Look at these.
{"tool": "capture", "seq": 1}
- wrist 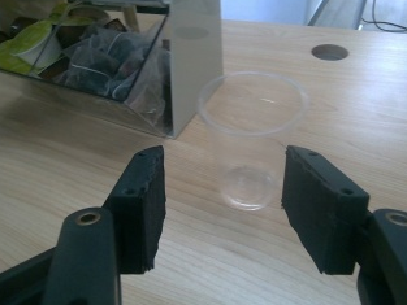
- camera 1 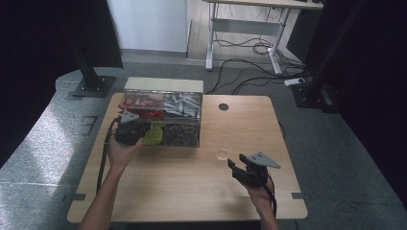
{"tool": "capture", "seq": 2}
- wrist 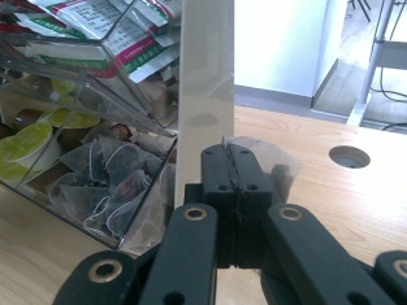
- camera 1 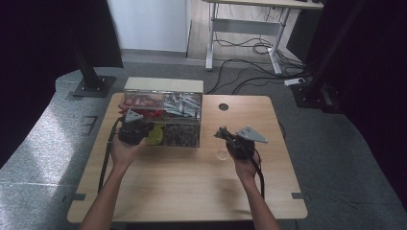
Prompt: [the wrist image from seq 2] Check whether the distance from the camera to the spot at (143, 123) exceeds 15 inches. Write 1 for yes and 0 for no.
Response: 0

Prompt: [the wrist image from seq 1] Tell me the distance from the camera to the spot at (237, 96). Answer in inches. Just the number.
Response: 9.0

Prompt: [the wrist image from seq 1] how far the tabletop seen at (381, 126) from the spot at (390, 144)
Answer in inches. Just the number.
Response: 1.1

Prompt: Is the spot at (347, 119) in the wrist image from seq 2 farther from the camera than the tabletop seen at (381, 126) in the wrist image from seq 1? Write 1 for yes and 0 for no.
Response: 1

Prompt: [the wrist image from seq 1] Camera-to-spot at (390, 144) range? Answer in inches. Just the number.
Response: 10.6

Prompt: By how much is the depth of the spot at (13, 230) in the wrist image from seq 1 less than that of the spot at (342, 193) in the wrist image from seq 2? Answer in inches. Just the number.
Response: 3.2

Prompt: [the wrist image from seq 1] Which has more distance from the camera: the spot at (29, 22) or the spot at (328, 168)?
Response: spot at (29, 22)

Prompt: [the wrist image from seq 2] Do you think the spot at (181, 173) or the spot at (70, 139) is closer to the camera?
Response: spot at (181, 173)

